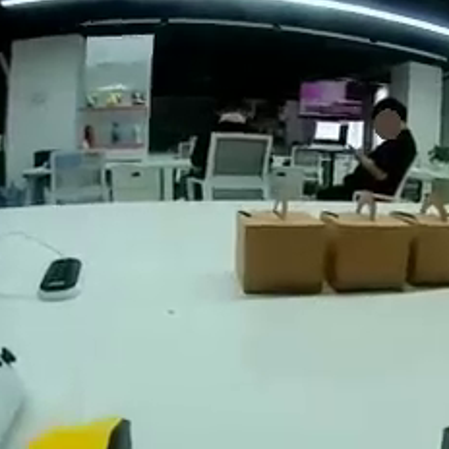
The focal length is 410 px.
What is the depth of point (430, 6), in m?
3.633
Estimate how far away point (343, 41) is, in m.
5.490
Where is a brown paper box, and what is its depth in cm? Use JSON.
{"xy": [281, 246], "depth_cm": 47.4}
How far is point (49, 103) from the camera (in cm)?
449.7
